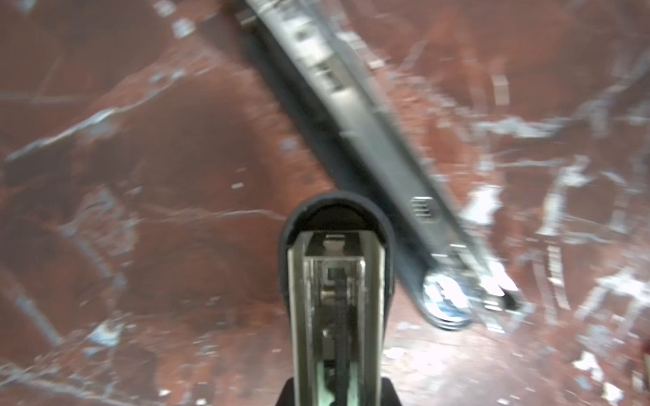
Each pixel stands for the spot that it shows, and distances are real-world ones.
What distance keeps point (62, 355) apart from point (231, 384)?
67 millimetres

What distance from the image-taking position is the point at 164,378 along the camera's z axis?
0.13 metres

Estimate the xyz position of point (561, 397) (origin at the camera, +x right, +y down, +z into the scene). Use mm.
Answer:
(125, 96, 145)

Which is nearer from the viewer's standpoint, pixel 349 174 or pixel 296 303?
pixel 296 303

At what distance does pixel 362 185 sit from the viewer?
12.9 centimetres

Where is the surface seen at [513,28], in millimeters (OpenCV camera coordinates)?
(90, -77, 144)

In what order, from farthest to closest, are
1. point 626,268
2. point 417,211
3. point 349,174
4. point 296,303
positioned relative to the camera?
point 626,268, point 349,174, point 417,211, point 296,303

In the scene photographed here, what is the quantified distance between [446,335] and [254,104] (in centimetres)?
13.3

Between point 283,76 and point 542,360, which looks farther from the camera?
point 542,360

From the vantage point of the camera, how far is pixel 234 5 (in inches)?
5.20

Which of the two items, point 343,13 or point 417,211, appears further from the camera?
point 343,13

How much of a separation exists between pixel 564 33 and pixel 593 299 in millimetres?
127

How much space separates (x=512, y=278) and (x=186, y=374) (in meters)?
0.16

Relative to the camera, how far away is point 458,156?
14.1 centimetres

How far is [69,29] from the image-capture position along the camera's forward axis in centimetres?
12.6

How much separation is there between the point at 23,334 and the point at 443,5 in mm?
219

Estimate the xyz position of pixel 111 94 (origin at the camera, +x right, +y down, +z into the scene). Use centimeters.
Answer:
(-8.4, -4.0, 12.7)

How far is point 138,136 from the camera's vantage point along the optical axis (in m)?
0.13

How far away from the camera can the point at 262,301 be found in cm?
13.2

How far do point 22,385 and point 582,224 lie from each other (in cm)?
26.0

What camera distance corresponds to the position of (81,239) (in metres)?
0.12

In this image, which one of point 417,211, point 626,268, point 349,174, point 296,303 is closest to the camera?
point 296,303

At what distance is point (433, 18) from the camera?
0.460 feet
